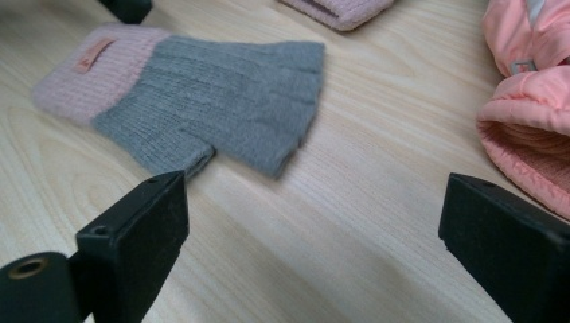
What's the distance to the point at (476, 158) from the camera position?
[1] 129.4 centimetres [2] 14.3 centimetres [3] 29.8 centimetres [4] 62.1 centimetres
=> [2]
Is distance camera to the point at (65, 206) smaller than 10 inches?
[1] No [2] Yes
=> [2]
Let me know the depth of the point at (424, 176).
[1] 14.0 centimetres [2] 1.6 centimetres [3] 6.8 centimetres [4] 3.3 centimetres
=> [1]
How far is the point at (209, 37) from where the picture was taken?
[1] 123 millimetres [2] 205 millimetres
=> [2]
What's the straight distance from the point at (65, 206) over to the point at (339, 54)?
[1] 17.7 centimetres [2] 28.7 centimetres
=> [1]
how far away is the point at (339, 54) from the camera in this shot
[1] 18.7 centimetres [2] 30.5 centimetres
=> [1]
